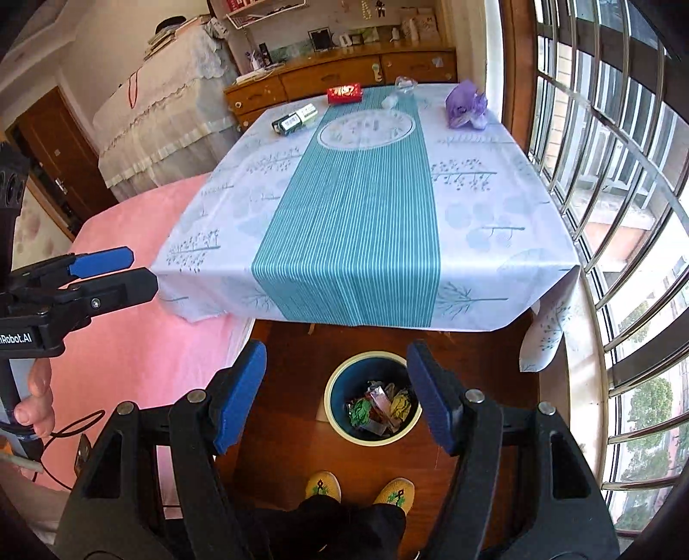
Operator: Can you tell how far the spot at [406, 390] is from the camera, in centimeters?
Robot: 70.0
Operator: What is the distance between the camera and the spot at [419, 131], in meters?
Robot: 0.436
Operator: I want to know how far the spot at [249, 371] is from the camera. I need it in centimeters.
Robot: 9.3
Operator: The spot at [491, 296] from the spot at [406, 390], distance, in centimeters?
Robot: 53.8
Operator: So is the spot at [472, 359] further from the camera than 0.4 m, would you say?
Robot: yes
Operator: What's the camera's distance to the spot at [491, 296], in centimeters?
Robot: 26.9
